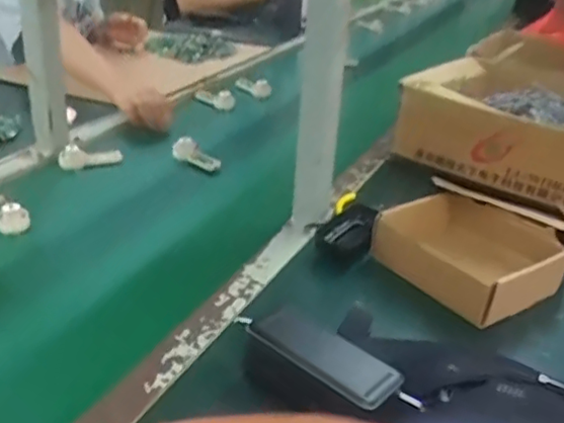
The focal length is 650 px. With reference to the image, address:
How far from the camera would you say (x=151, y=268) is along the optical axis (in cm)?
69.6

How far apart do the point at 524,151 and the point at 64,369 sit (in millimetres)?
630

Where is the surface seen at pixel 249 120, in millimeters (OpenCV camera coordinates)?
(-61, -169, 1201)

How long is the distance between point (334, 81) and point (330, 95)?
1.9 centimetres

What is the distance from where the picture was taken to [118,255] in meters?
0.715

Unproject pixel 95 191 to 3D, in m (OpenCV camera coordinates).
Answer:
(-0.256, -0.027, 0.876)

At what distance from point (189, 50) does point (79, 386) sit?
3.209 ft

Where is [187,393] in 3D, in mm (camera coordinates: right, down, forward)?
(-83, 160, 564)

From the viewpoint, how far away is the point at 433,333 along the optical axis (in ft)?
2.014

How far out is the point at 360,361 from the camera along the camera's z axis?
0.531m

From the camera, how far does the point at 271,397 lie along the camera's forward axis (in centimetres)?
54.3

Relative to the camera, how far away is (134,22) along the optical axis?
1.420 m

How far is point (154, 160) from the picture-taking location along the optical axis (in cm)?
97.2

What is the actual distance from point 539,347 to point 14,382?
50.1 centimetres

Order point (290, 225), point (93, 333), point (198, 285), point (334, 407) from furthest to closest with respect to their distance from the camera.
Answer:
point (290, 225) > point (198, 285) > point (93, 333) > point (334, 407)

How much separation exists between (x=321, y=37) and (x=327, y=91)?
6.4 cm

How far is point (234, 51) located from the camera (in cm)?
148.4

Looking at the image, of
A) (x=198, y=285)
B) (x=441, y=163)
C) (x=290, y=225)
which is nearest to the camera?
(x=198, y=285)

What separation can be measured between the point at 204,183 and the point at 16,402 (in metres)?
0.389

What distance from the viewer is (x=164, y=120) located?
3.436ft

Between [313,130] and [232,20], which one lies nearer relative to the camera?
[313,130]

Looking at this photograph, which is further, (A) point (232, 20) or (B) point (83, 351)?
(A) point (232, 20)

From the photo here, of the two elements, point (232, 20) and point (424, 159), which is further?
point (232, 20)
